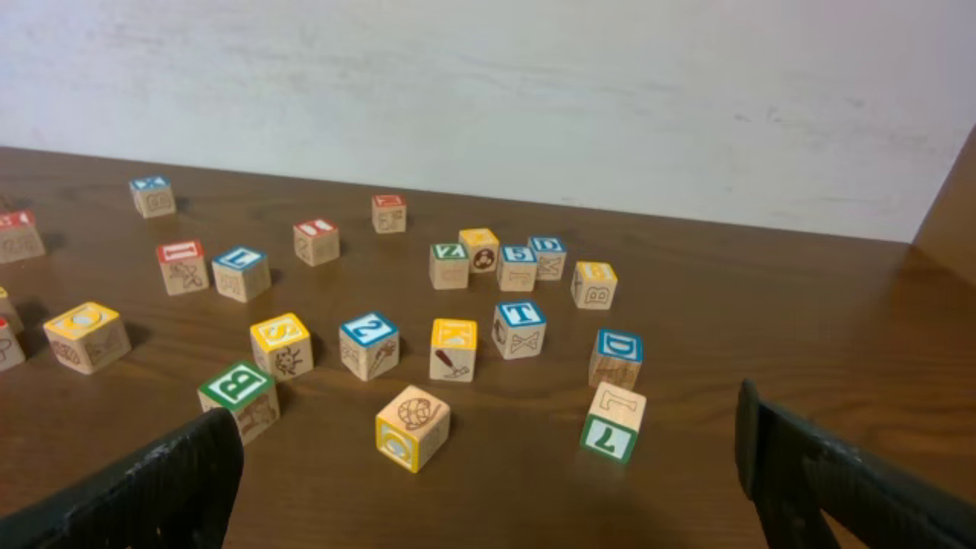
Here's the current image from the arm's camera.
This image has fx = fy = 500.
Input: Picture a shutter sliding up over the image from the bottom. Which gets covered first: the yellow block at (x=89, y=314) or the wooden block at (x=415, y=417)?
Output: the wooden block
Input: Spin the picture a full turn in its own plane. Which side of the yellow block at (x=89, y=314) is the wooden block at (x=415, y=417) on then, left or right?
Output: right
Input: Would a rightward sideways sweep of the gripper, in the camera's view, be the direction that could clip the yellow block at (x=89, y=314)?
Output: no
